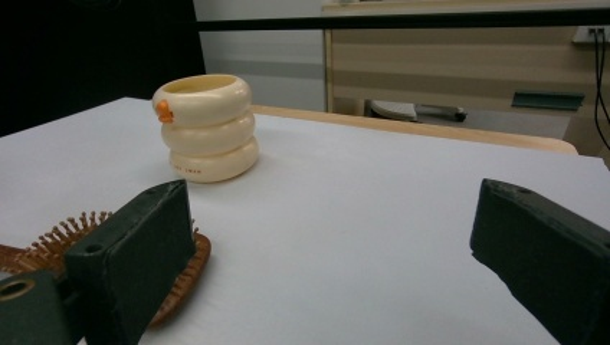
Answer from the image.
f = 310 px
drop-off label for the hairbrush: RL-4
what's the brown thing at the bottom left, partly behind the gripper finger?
a hairbrush
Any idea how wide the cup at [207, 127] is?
Approx. 0.096 meters.
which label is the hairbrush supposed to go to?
the hairbrush goes to RL-4.
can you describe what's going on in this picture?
a dark two-fingered gripper is open over a white tabletop. there's a cream ringed cup with a little orange beak toward the back left, and a brown hairbrush partly hidden behind the left finger. behind the table you can see some wooden furniture and a dark area on the left.
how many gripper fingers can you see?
there are two gripper fingers.
